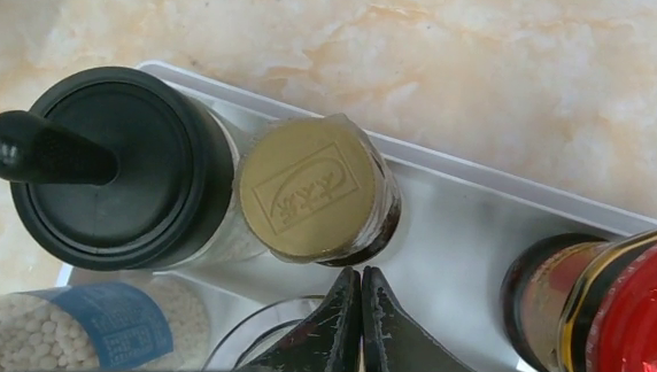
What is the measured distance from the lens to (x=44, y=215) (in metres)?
0.156

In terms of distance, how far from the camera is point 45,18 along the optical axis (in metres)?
0.294

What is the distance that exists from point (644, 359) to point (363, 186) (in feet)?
0.238

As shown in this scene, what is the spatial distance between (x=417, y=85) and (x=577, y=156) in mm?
89

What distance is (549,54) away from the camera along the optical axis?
248 mm

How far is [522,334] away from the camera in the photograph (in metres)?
0.195

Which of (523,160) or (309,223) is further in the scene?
(523,160)

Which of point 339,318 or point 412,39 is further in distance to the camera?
point 412,39

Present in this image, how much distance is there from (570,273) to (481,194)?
66mm

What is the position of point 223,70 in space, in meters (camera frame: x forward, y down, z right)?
(0.274, -0.061, -0.055)

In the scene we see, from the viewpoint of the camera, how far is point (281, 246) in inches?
3.93

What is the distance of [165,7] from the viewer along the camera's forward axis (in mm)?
283

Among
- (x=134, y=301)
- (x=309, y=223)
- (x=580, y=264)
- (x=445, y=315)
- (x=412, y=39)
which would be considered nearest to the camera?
(x=309, y=223)

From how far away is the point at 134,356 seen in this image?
18.7cm

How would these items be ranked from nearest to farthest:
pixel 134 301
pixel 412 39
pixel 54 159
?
1. pixel 54 159
2. pixel 134 301
3. pixel 412 39

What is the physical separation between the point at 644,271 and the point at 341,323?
0.227 feet

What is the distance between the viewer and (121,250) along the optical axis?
15.3cm

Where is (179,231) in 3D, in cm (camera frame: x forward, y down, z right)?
(15.2, 1.4, -4.4)

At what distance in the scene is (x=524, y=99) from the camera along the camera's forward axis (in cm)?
24.7

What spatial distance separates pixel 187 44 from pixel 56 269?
13.9 centimetres

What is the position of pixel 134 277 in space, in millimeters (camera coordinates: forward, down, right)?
(237, 43, -89)
